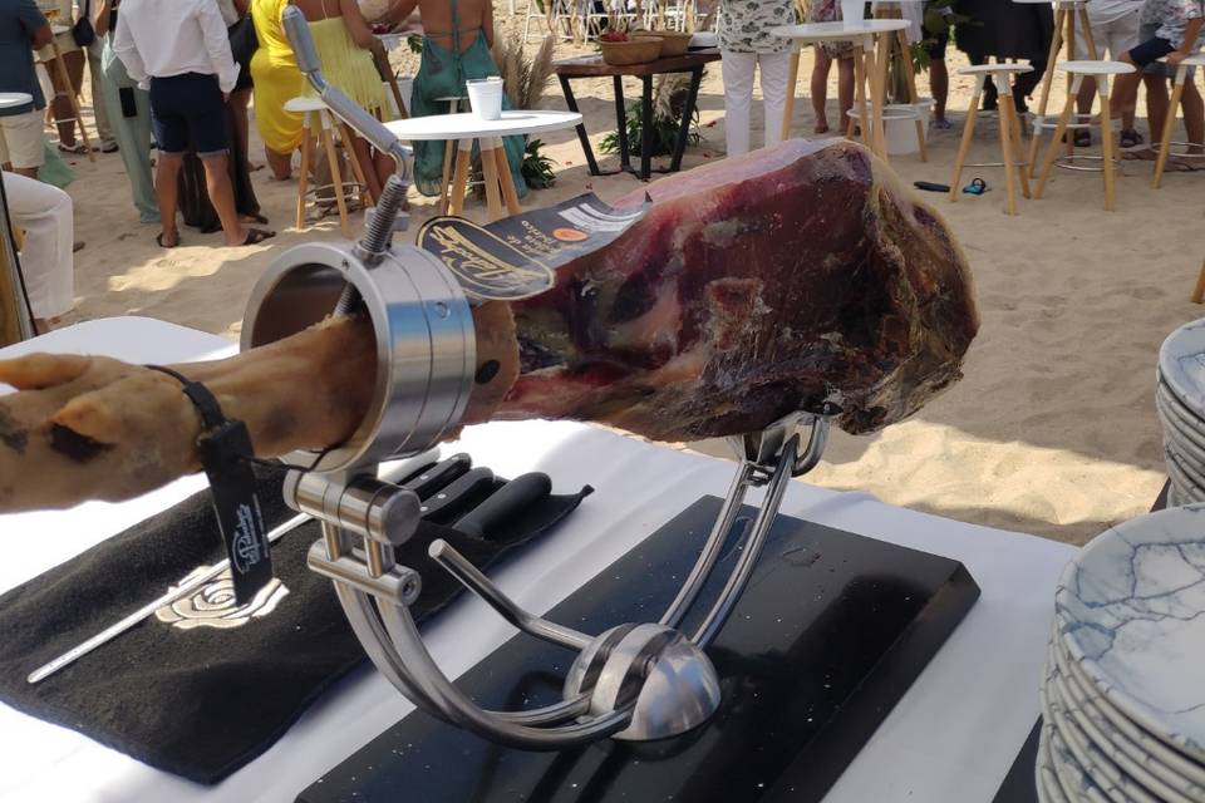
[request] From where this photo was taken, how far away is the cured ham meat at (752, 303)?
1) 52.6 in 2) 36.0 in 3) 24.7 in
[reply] 1) 52.6 in
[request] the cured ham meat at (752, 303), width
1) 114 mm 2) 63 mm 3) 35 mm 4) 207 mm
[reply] 4) 207 mm
